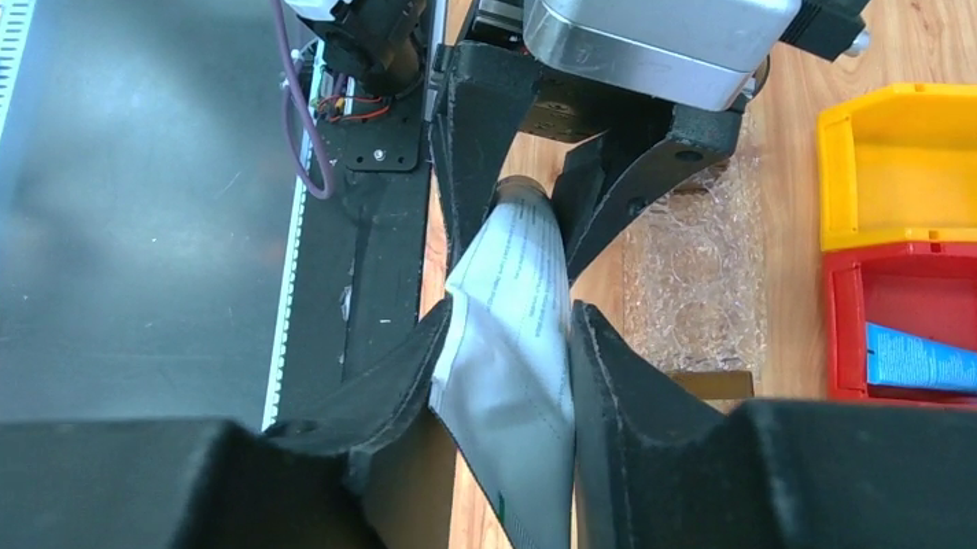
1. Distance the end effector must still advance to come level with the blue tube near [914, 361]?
~127 mm
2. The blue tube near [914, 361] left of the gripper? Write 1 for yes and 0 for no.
0
